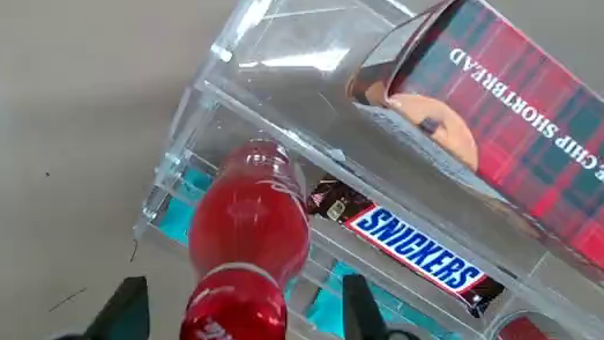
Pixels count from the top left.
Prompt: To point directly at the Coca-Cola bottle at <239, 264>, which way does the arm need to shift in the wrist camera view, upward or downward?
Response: up

